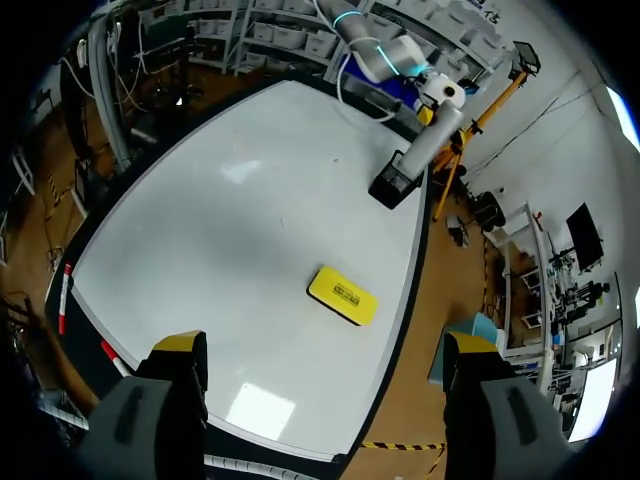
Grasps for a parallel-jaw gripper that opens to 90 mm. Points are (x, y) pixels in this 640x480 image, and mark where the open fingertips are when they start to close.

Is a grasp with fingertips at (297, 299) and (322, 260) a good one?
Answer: No

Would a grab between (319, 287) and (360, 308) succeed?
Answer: No

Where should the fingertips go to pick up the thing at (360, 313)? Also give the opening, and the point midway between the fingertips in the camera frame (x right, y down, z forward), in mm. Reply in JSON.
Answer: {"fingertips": [[330, 320], [354, 280]], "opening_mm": 82, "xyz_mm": [29, 88, 330]}

